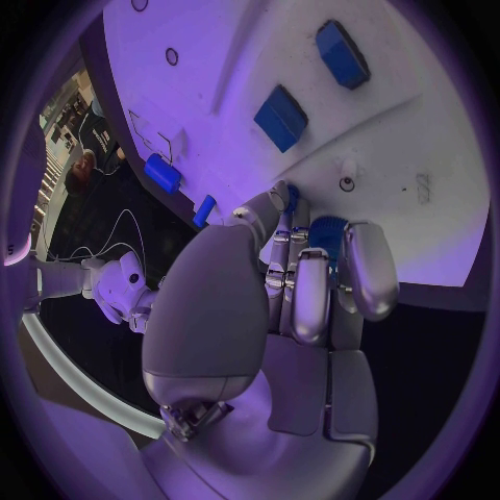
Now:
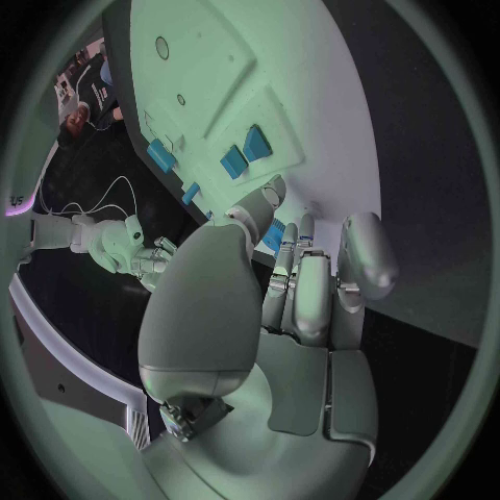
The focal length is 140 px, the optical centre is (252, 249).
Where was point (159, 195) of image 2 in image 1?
[174, 227]
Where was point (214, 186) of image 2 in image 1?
[235, 195]
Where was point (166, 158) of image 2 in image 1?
[167, 174]
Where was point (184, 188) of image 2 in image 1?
[196, 207]
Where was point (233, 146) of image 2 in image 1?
[276, 91]
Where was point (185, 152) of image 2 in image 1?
[191, 156]
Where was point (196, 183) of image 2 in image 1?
[210, 196]
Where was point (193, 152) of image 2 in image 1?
[200, 151]
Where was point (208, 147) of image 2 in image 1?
[223, 129]
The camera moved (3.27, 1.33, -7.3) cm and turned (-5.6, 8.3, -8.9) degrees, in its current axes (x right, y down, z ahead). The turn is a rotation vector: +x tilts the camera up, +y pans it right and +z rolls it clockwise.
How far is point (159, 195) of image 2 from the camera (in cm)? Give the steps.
Same point in image 1: (174, 227)
Lens distortion: too large to triangulate
Estimated depth ≈ 94.6 cm
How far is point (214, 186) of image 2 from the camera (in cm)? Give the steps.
Same point in image 1: (235, 195)
Lens distortion: too large to triangulate
Estimated depth ≈ 23.3 cm
